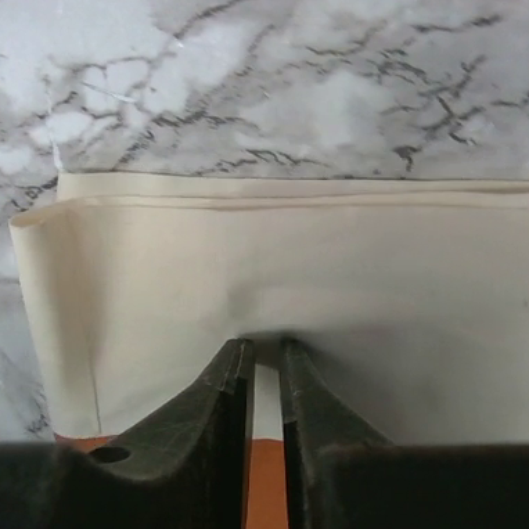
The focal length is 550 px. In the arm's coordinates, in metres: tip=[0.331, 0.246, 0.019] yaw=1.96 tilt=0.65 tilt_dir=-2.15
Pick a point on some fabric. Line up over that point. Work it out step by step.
Fabric: pixel (436, 297)
Where the gripper would land: (273, 348)
Error right in the picture ≈ 0.043 m
Error up in the picture ≈ 0.021 m
Picture right, in the arm's axes = (cos(yaw), sin(yaw)) = (cos(1.96), sin(1.96)) = (-0.379, 0.925)
Picture up, in the arm's axes = (-sin(yaw), cos(yaw)) = (-0.925, -0.379)
Move = error right × picture right + error up × picture up = 0.043 × (-0.379, 0.925) + 0.021 × (-0.925, -0.379) = (-0.036, 0.032) m
New position = tip + move = (0.331, 0.246) + (-0.036, 0.032) = (0.295, 0.278) m
Length of the move = √((-0.036)² + 0.032²) = 0.048 m
Lined up before moving (within 0.02 m)? 0.048 ≥ 0.02, so no
